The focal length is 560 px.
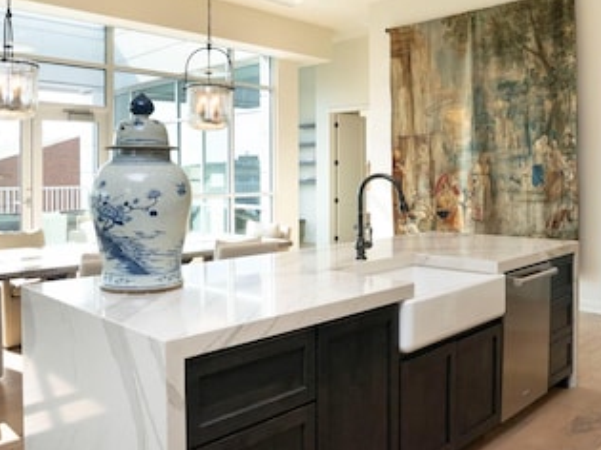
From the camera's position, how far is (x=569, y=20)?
5259 millimetres

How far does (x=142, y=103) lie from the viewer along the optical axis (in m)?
1.84

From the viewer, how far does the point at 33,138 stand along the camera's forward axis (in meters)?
5.69

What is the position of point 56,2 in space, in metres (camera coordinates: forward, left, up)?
(5.24, 2.44, 2.21)

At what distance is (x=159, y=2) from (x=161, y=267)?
16.8ft

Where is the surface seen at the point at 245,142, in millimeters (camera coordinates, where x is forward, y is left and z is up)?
(8035, 823, 1218)

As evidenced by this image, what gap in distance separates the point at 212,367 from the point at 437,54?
5449mm

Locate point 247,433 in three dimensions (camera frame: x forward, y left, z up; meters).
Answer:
(1.64, 0.16, -0.58)

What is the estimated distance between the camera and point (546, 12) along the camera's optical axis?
538 centimetres

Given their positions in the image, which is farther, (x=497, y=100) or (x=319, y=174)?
(x=319, y=174)

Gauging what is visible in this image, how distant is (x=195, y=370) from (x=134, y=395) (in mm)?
189

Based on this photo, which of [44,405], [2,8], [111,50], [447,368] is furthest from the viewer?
[111,50]

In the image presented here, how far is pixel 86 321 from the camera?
1.68m

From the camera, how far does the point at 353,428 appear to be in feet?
6.57

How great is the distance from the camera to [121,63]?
6.41m

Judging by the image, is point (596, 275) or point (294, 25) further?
point (294, 25)

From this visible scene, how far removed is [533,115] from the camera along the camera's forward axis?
5551 millimetres

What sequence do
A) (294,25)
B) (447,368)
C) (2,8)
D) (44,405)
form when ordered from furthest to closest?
(294,25)
(2,8)
(447,368)
(44,405)

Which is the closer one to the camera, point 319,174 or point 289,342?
point 289,342

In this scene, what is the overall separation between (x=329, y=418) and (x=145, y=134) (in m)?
1.09

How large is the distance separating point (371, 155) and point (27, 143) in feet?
13.3

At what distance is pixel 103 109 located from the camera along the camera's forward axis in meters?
6.25

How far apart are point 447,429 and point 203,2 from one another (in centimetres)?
565
